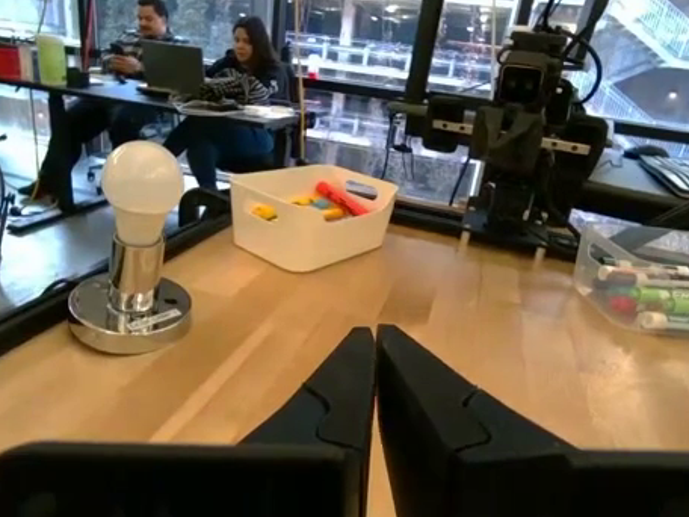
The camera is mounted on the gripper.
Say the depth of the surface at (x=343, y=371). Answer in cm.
8.0
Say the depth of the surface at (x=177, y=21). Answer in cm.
305.5
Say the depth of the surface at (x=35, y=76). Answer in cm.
229.4
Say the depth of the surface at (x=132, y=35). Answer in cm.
303.3
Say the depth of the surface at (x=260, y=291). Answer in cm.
50.8
